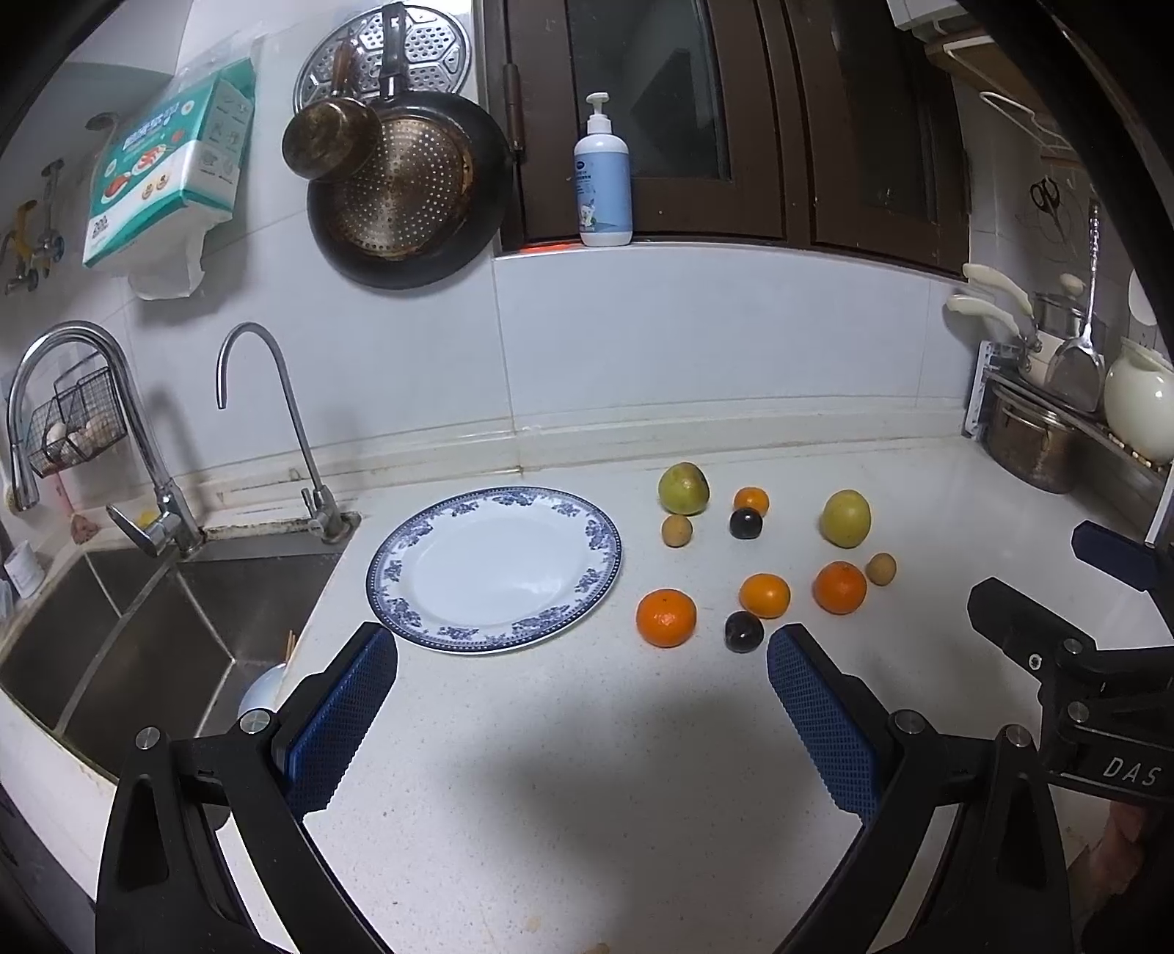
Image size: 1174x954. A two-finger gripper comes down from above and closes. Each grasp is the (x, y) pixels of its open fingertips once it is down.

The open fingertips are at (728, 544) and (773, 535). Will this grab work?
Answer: No

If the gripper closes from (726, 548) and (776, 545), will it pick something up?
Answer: No

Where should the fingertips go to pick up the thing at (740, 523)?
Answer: [[722, 534], [766, 526]]

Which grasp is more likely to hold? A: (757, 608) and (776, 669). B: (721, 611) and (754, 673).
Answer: B

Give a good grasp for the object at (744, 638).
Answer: [[708, 632], [776, 646]]

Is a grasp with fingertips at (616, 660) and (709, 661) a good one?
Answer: No

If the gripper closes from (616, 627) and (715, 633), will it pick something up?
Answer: Yes

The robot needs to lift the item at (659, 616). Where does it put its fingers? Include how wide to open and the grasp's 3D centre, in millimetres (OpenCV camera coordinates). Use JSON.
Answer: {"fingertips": [[622, 627], [709, 632]], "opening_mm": 59, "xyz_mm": [56, 89, 294]}

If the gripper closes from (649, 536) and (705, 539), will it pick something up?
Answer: Yes

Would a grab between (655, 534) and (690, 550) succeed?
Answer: Yes

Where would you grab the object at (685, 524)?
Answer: [[647, 547], [705, 531]]

